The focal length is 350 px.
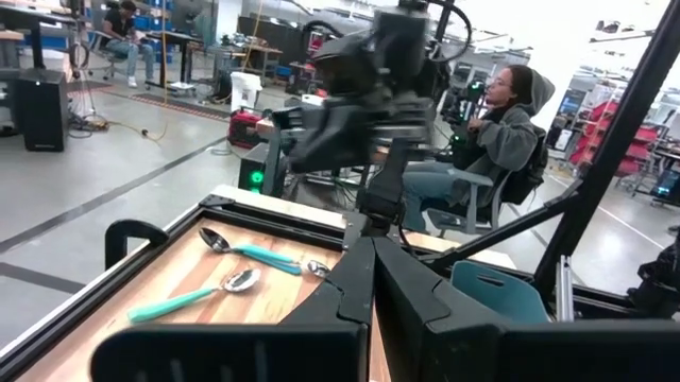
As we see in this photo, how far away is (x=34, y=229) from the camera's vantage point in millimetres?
1932

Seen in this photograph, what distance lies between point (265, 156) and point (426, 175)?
1123mm

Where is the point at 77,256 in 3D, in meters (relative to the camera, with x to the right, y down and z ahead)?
(-1.404, 0.332, 1.802)

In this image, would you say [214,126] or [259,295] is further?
[214,126]

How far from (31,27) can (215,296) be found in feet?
13.778

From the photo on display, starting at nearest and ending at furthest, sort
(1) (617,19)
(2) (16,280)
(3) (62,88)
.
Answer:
(2) (16,280) < (3) (62,88) < (1) (617,19)

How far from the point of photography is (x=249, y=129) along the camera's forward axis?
3.817 meters

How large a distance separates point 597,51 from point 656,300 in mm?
5254

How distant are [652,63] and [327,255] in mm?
642

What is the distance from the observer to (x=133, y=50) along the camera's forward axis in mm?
4783

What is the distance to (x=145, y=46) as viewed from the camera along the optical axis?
4809mm

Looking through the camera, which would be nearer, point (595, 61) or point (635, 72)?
point (635, 72)

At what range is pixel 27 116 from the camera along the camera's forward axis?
9.032ft

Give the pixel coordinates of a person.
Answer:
(499, 126)

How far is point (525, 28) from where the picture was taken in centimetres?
450.8

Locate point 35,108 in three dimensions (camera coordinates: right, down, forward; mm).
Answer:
(-2478, -687, 2750)

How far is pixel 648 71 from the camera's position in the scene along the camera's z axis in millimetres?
549

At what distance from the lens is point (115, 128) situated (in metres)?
3.690
